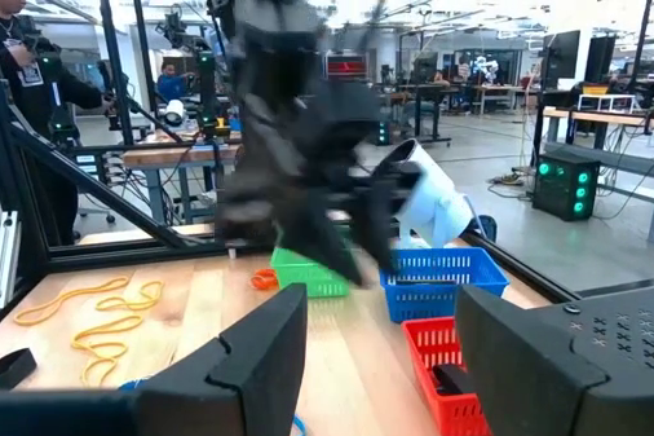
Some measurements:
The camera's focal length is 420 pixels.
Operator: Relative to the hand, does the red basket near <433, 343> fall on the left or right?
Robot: right
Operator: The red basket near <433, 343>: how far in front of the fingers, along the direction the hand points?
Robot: 26.0 centimetres
